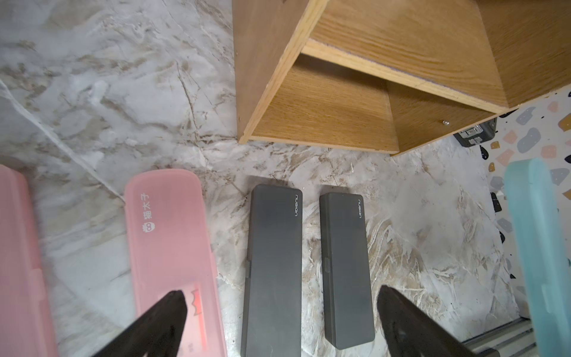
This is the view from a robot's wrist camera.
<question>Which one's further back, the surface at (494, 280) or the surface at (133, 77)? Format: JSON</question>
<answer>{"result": "surface at (494, 280)"}</answer>
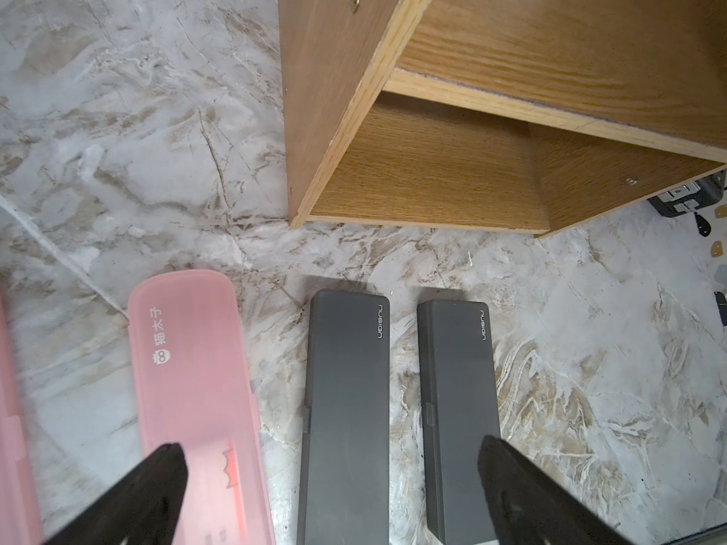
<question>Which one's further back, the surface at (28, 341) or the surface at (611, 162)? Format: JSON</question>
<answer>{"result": "surface at (611, 162)"}</answer>
